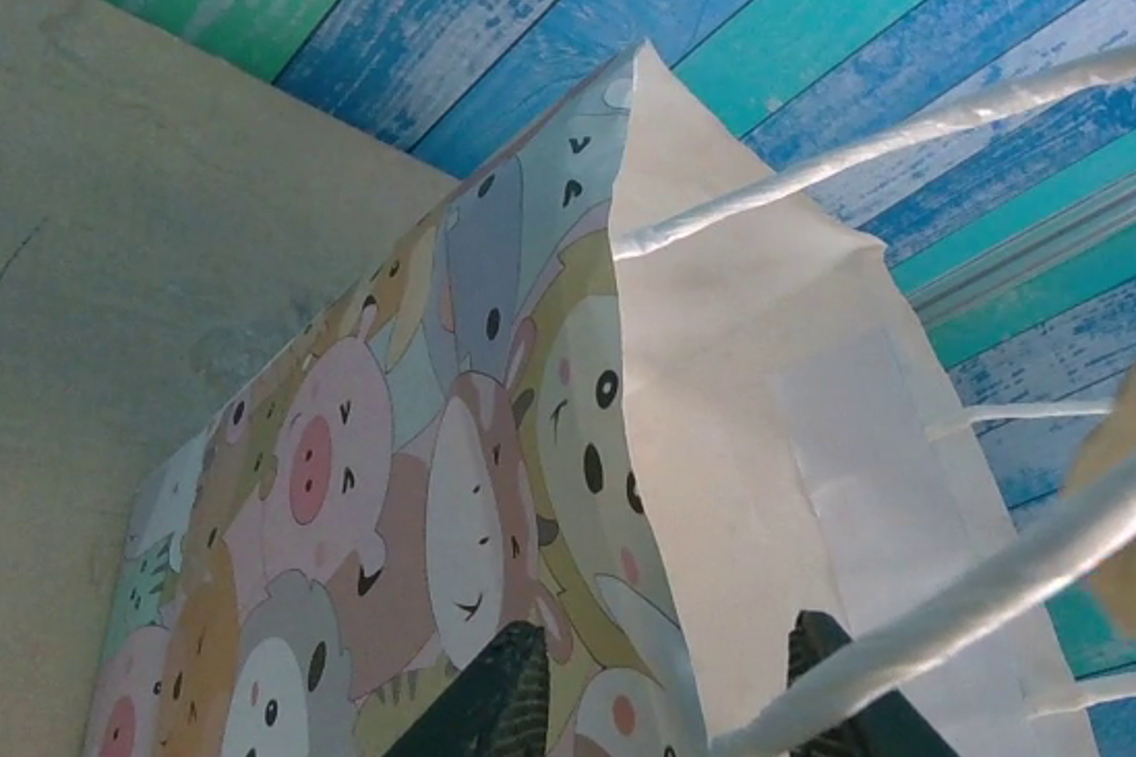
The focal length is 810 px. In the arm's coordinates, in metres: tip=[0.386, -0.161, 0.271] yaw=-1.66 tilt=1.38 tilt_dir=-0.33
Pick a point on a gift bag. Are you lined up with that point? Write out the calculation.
Gift bag: at (731, 437)
Going straight down, the gripper lands at: (665, 659)
Offset right in the image ≈ 0.098 m
Offset up in the image ≈ 0.132 m
Image right, in the arm's axes = (cos(yaw), sin(yaw)) = (cos(-1.66), sin(-1.66)) = (-0.089, -0.996)
Image up, in the arm's axes = (-sin(yaw), cos(yaw)) = (0.996, -0.089)
Move = offset right * image right + offset up * image up = 0.098 * (-0.089, -0.996) + 0.132 * (0.996, -0.089) = (0.123, -0.109) m
Goal = tip + move = (0.386, -0.161) + (0.123, -0.109) = (0.509, -0.270) m
Length of the move = sqrt(0.123^2 + (-0.109)^2) = 0.164 m
Lined up (within 0.02 m)? 0.164 >= 0.02, so no
